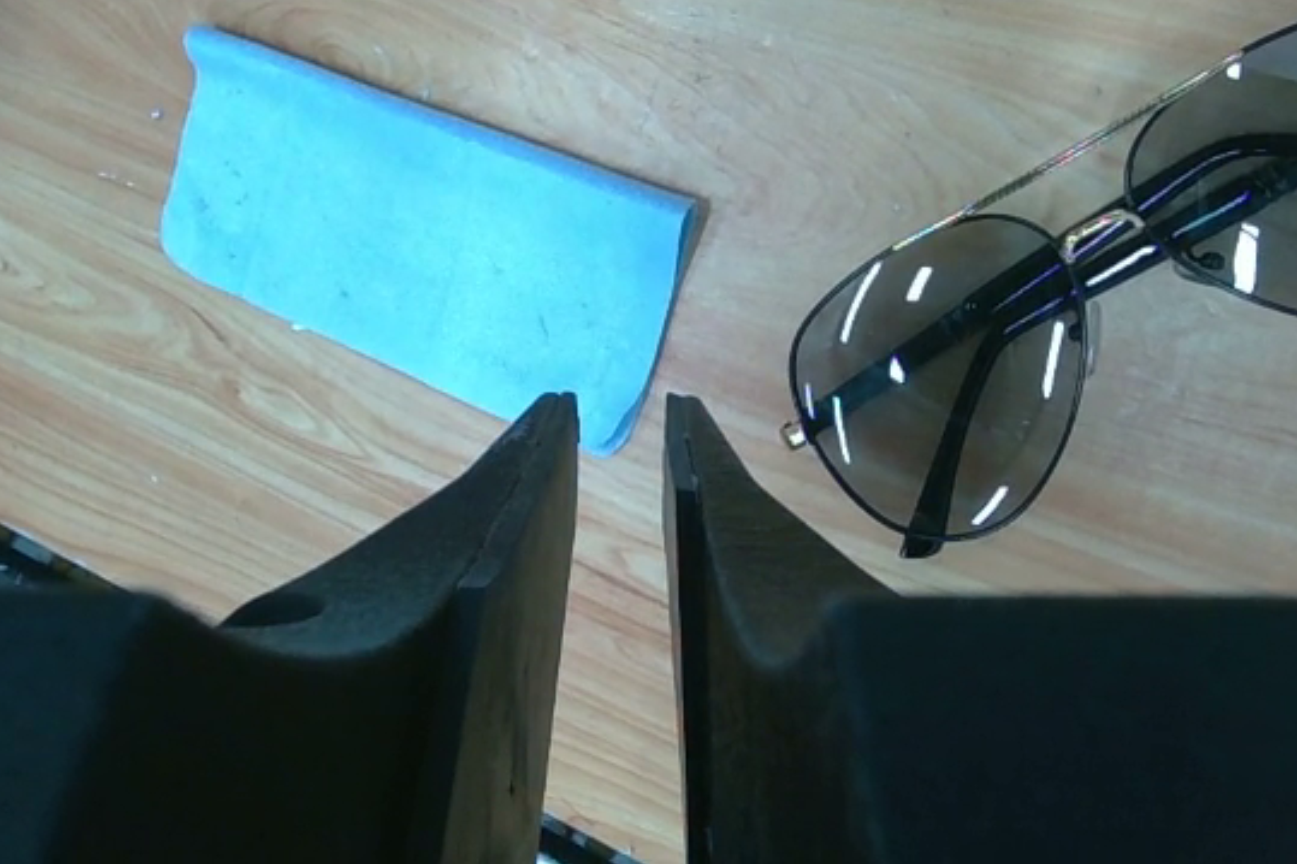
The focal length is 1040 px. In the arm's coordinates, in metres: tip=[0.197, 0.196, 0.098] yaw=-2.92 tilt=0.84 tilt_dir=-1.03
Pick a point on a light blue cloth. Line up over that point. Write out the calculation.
Light blue cloth: pixel (468, 253)
Where the gripper would land: (762, 345)
Gap right in the picture: about -0.072 m
Gap up in the picture: about 0.019 m
Picture right, in the arm's axes = (cos(yaw), sin(yaw)) = (cos(-2.92), sin(-2.92)) = (-0.976, -0.220)
Picture up, in the arm's axes = (-sin(yaw), cos(yaw)) = (0.220, -0.976)
Move = gap right * picture right + gap up * picture up = -0.072 * (-0.976, -0.220) + 0.019 * (0.220, -0.976) = (0.074, -0.003) m
New position = tip + move = (0.197, 0.196) + (0.074, -0.003) = (0.271, 0.193) m
Distance to move = sqrt(0.074^2 + (-0.003)^2) = 0.074 m
Lined up to begin with (within 0.02 m)? 0.074 >= 0.02, so no
